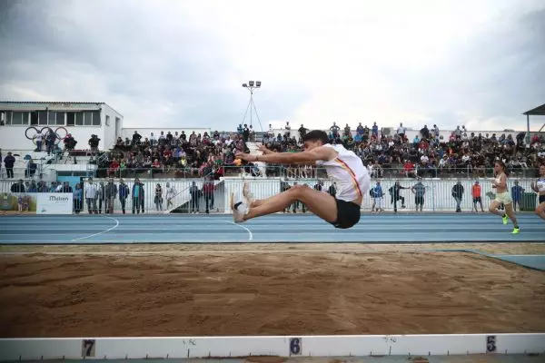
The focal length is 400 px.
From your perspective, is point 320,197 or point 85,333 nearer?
point 85,333

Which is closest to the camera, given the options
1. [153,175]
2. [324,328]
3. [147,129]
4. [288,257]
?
[324,328]

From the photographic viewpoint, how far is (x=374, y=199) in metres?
23.0

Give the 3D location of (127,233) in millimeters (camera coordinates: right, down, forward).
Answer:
(-4811, 1734, 13156)

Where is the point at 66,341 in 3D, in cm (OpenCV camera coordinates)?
(-174, 136, 336)

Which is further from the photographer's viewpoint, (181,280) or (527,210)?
(527,210)

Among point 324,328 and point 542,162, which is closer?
point 324,328

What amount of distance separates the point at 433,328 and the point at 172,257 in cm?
555

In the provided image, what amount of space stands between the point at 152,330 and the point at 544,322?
423cm

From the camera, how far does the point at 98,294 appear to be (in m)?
5.22

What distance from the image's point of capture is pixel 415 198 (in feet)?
73.9

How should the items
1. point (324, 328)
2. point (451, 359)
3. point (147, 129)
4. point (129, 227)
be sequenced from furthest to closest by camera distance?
point (147, 129)
point (129, 227)
point (324, 328)
point (451, 359)

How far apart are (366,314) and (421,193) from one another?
19400 millimetres

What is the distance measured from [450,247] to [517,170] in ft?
55.8

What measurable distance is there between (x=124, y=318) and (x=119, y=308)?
41 centimetres

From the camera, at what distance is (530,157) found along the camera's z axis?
83.1 feet

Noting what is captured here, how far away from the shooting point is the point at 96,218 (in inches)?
760

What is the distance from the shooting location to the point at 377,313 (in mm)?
4547

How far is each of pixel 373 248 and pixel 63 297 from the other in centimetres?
692

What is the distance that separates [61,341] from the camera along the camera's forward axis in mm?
3350

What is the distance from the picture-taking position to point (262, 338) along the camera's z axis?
341 centimetres

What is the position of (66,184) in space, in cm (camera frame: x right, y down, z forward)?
(-1159, 18, 2231)

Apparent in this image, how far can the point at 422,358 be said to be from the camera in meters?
3.43
